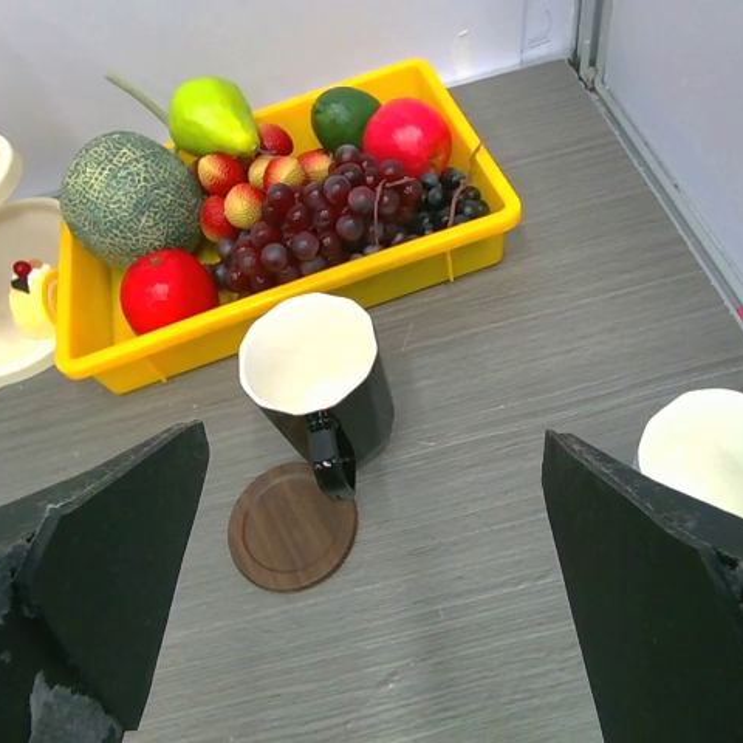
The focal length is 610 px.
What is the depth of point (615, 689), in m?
0.103
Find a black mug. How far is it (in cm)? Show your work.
Pixel: (311, 372)
Edges: (273, 309), (381, 448)
Apparent size = sqrt((381 - 273)^2 + (448 - 309)^2) = 176 px
True size ≈ 11.3 cm
Distance from the camera = focal length * true size / apparent size = 610 * 11.3 / 176 = 39.2 cm
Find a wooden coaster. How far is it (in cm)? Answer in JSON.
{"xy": [291, 534], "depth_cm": 40.3}
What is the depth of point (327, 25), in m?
0.614
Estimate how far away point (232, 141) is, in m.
0.511
